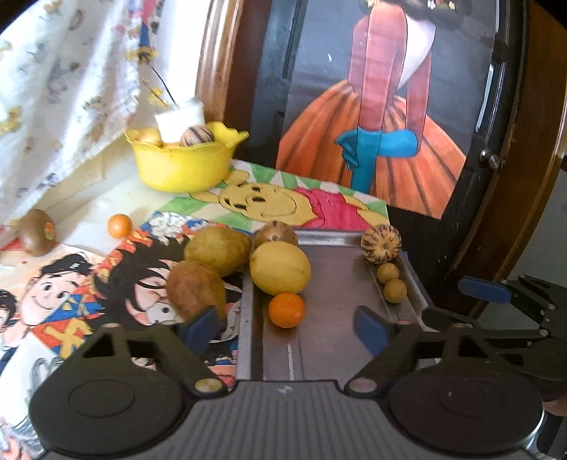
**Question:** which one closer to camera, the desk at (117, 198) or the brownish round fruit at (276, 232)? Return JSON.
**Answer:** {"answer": "brownish round fruit"}

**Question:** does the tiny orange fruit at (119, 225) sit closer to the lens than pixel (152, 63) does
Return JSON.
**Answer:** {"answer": true}

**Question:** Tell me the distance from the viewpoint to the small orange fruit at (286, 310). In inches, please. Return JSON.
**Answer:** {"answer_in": 9}

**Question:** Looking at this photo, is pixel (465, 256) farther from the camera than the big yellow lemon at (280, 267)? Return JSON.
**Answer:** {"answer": true}

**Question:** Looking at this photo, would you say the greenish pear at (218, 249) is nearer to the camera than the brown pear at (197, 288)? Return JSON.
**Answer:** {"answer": false}

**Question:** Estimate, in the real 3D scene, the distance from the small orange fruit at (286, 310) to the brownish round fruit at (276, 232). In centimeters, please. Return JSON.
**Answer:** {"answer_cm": 10}

